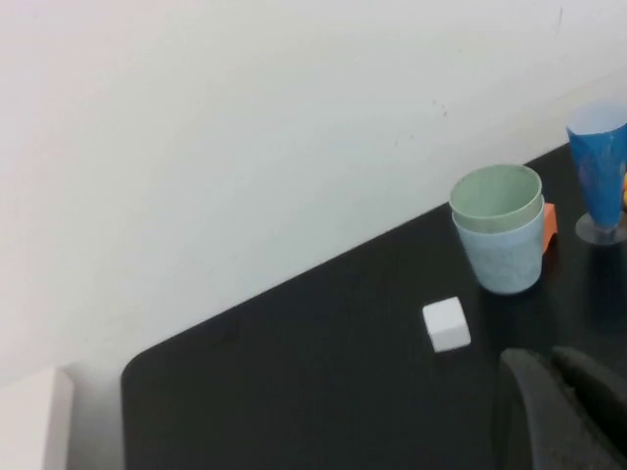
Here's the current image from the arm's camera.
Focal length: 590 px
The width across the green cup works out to 81 mm.
